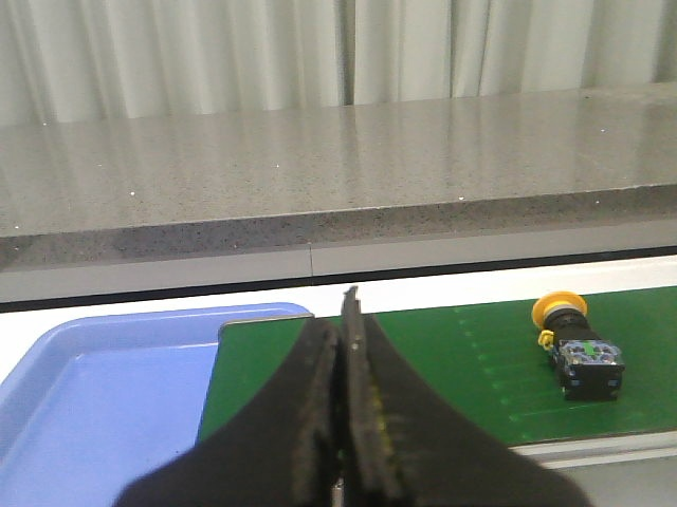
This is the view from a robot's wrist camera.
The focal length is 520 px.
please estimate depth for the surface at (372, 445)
7.2cm
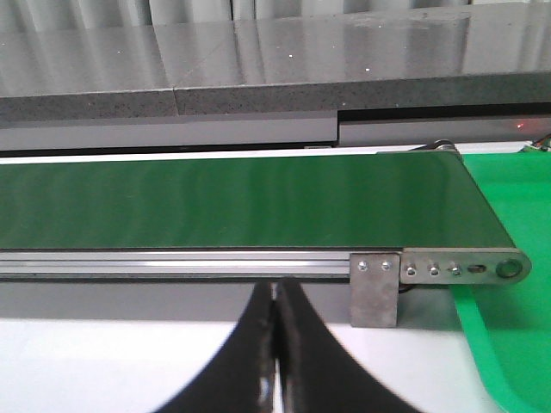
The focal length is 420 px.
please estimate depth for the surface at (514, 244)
28.4cm
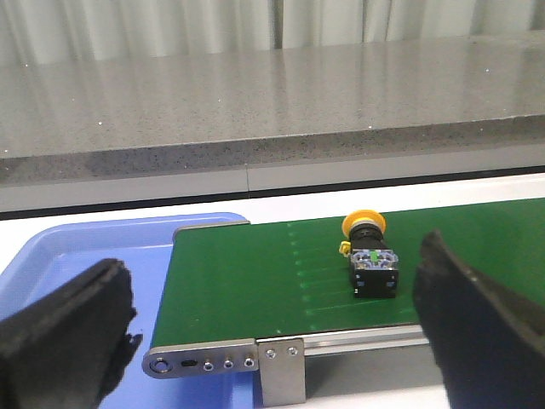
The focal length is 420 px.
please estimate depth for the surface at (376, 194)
60.6cm
